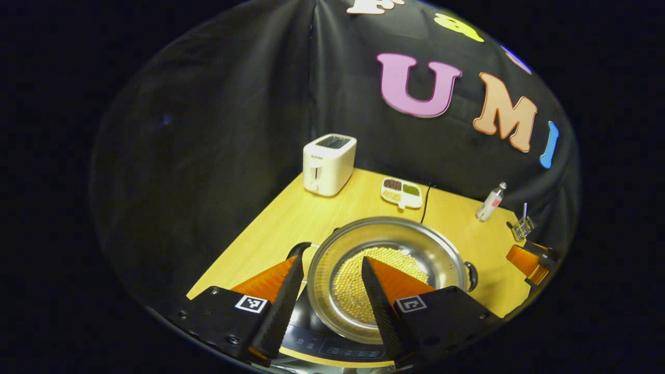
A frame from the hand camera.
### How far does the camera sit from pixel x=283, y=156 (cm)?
59.8 centimeters

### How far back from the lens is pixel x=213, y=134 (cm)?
31.7 centimeters

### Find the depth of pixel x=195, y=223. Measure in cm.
30.7 centimeters

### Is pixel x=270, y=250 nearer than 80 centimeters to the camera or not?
Yes

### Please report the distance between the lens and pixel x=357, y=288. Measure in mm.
225 millimeters

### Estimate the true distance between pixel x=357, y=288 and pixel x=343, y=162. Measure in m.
0.400 meters

